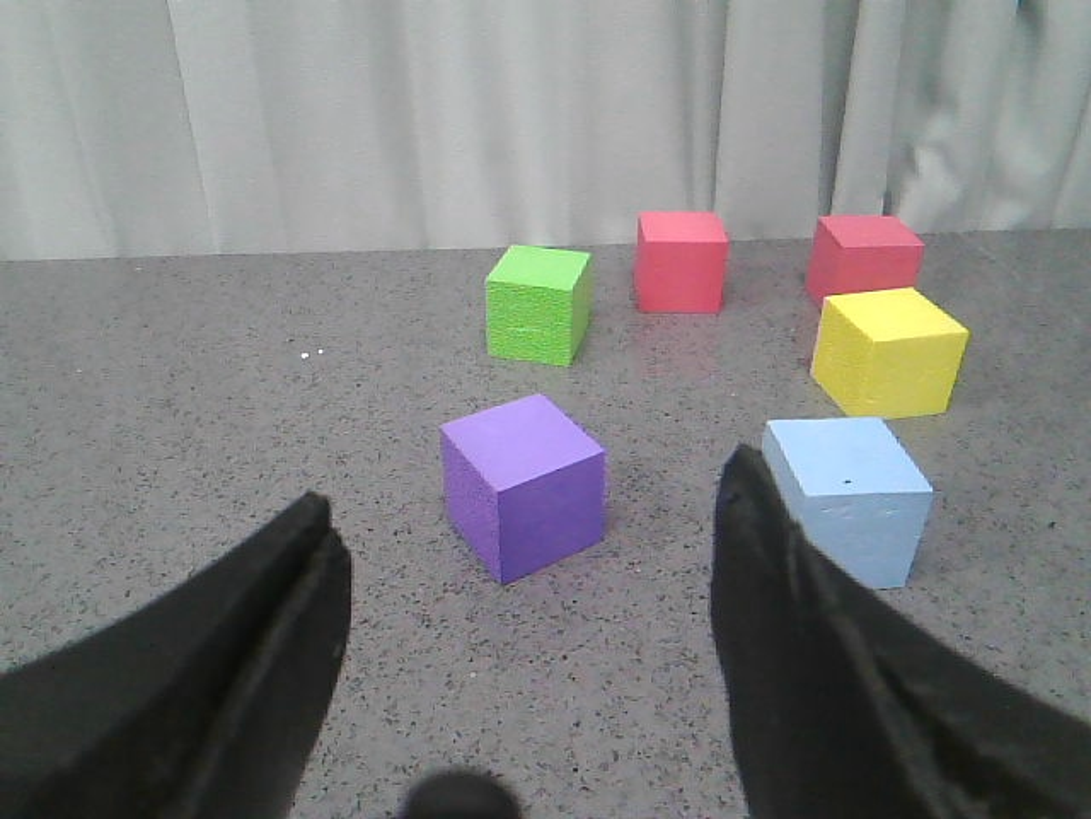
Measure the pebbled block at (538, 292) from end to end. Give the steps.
Real span ≈ 8.1 cm
Endpoints: (532, 360), (543, 248)
Span in pixels = √((543 − 532)² + (360 − 248)²) = 113 px
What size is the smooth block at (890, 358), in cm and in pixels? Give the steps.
Real span ≈ 8.1 cm
Endpoints: (890, 290), (890, 417)
Span in pixels = 417 − 290 = 127 px
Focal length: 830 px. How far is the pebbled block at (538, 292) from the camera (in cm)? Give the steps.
Distance from the camera = focal length × real span ÷ span in pixels = 830 × 8.1 ÷ 113 = 59.5 cm
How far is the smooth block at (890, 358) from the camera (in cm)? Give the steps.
Distance from the camera = focal length × real span ÷ span in pixels = 830 × 8.1 ÷ 127 = 52.9 cm
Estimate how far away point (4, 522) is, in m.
0.442
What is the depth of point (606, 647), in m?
0.373
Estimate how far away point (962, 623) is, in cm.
38.6
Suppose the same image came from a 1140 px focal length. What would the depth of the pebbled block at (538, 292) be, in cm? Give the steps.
Distance from the camera = focal length × real span ÷ span in pixels = 1140 × 8.1 ÷ 113 = 81.7 cm
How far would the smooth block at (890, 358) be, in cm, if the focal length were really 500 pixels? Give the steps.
Distance from the camera = focal length × real span ÷ span in pixels = 500 × 8.1 ÷ 127 = 31.9 cm
